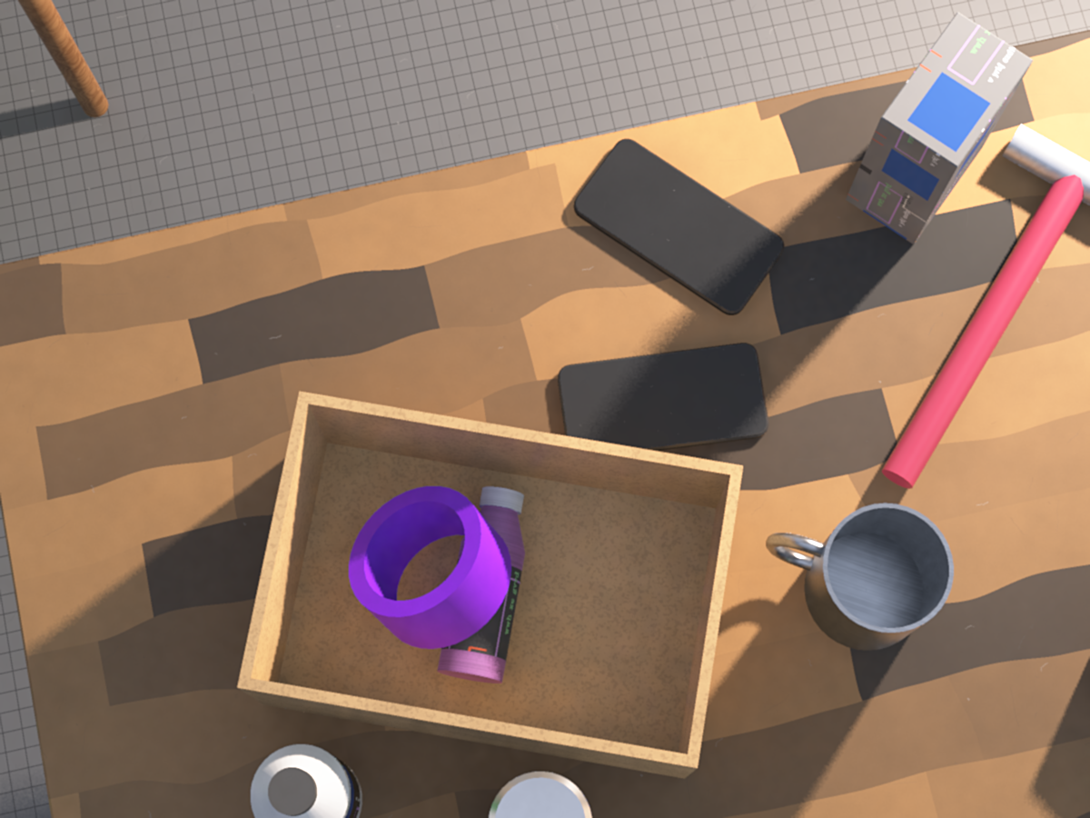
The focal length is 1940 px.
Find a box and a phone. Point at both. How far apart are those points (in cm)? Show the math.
Box: at (936, 126), depth ≈ 130.0 cm
Phone: at (678, 226), depth ≈ 144.4 cm
Offset across the image ≈ 17.1 cm
Depth offset = 144.4 − 130.0 = 14.4 cm
Straight-line distance = √(offset across the image² + depth offset²) = √(17.1² + 14.4²) = 22.4 cm
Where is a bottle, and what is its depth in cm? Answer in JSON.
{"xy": [305, 785], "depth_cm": 122.4}
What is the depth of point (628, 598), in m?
1.383
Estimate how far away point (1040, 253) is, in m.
1.422
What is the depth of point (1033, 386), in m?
1.423
